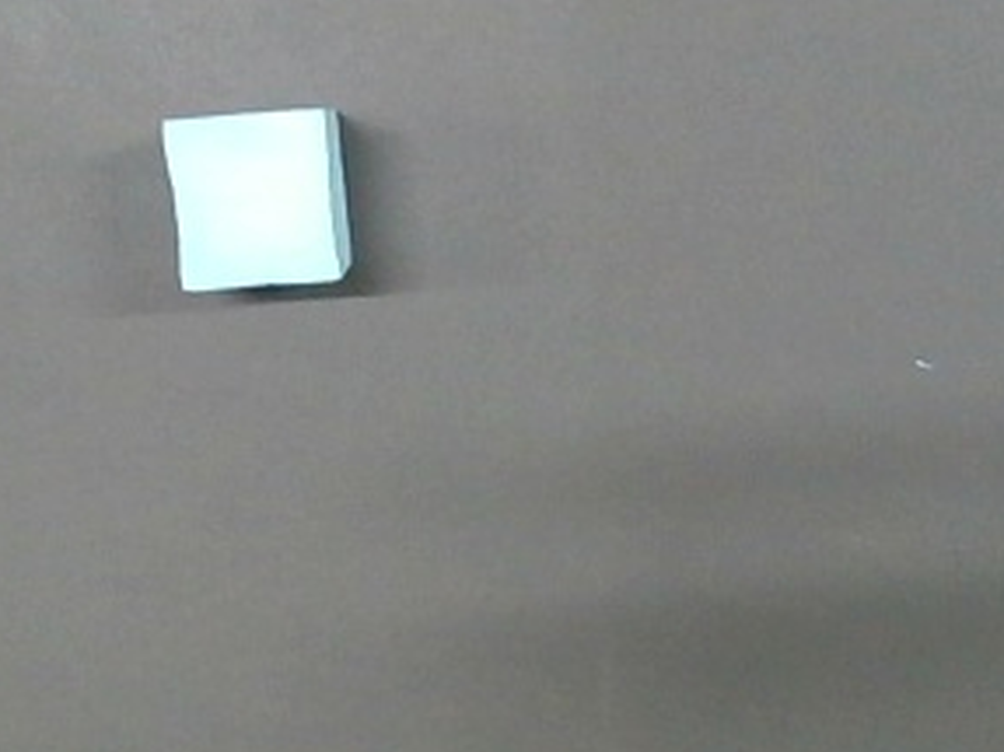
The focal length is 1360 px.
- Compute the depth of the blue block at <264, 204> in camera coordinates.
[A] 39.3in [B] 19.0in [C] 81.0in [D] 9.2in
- [B] 19.0in
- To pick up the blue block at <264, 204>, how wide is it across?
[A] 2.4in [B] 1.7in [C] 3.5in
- [A] 2.4in
